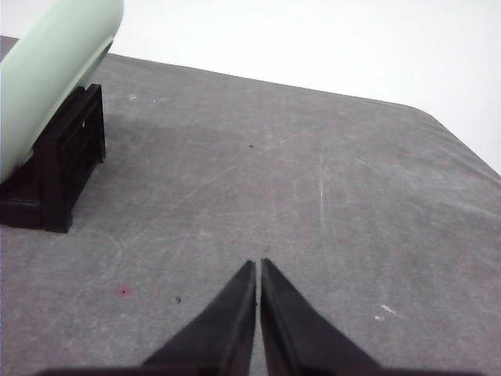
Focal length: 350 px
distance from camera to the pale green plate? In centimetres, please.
19.8
